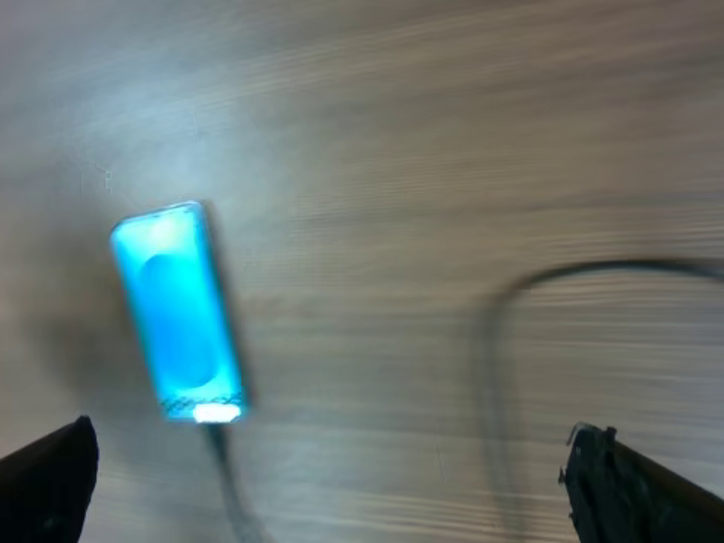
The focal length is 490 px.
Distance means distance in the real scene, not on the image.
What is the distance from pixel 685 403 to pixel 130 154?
358 millimetres

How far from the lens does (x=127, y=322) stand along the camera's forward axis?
0.34 metres

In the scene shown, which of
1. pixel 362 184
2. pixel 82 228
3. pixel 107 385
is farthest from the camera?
pixel 107 385

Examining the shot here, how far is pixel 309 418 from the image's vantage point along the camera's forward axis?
1.064 ft

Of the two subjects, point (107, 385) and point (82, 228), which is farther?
point (107, 385)

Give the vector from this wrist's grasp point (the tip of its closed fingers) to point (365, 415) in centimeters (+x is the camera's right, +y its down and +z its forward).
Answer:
(0.8, 5.8, 21.9)

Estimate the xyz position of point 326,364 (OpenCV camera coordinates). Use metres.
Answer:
(-0.023, 0.059, 0.312)

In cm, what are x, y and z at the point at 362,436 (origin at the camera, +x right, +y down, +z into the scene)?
(0.0, 10.7, 31.8)

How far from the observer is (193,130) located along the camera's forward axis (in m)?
0.30

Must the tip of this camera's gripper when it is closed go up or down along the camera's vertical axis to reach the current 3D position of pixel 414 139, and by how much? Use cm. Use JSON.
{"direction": "up", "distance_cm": 10.6}

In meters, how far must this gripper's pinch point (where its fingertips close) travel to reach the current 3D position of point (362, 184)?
0.20

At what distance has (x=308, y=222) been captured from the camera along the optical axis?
0.29 m

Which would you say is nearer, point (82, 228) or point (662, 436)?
point (662, 436)

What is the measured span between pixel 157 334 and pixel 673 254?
31.0cm

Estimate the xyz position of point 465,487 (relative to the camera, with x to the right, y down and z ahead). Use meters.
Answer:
(0.064, 0.135, 0.309)

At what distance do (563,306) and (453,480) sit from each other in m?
0.13

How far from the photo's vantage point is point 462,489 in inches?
12.17

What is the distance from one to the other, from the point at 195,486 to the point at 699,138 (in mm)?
384

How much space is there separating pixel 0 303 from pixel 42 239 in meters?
0.08

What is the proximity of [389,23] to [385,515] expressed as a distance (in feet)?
0.99

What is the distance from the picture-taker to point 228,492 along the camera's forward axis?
1.167 feet

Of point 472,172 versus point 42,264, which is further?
point 42,264

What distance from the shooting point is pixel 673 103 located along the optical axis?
0.777 feet

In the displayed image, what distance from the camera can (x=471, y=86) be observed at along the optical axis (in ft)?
0.84

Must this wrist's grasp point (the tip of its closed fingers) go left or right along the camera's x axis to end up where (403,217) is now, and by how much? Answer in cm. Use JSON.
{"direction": "right", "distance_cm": 2.9}

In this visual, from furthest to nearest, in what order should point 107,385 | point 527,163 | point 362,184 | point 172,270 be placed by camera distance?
point 107,385 → point 172,270 → point 362,184 → point 527,163

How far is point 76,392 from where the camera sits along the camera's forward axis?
0.37m
